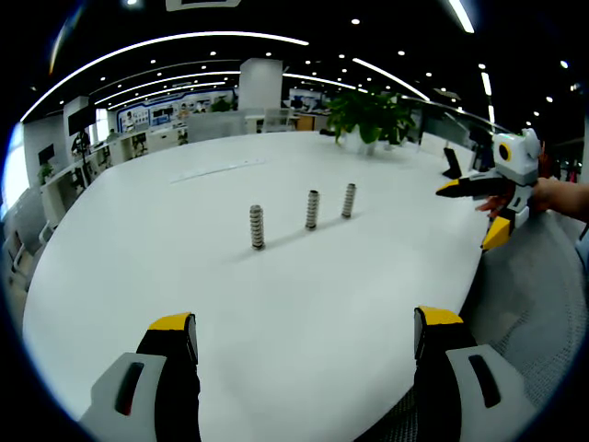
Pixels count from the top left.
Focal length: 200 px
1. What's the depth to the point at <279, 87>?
I'd estimate 457.4 cm.
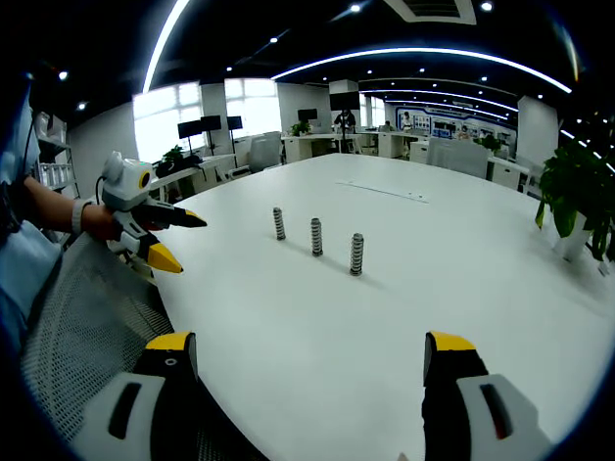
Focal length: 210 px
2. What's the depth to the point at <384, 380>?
I'd estimate 13.8 cm.
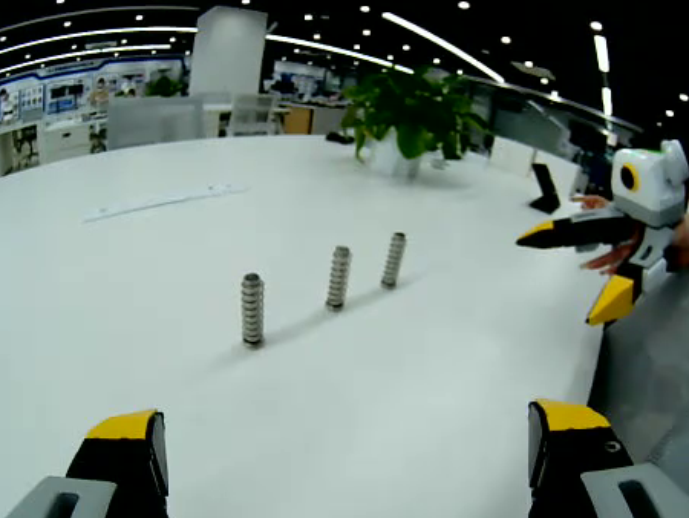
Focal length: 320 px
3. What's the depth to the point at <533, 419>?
I'd estimate 8.8 cm.
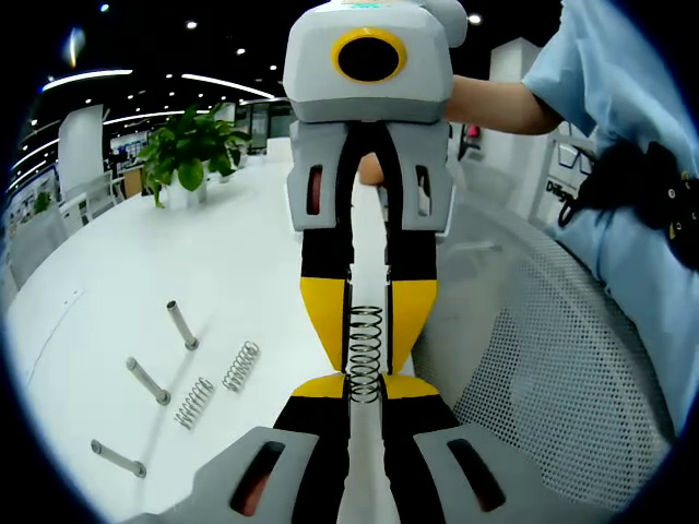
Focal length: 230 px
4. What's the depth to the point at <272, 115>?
I'd estimate 457.3 cm.
